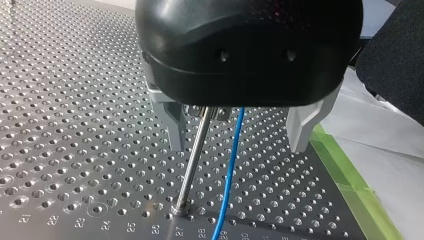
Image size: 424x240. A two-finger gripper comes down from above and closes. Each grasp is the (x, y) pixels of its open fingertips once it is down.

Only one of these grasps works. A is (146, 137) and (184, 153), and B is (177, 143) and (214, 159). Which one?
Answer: B

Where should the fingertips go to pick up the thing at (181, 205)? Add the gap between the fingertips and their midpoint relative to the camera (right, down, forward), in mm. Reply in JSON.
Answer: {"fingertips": [[179, 139], [217, 151]], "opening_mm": 30, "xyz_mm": [-13, 12, 227]}

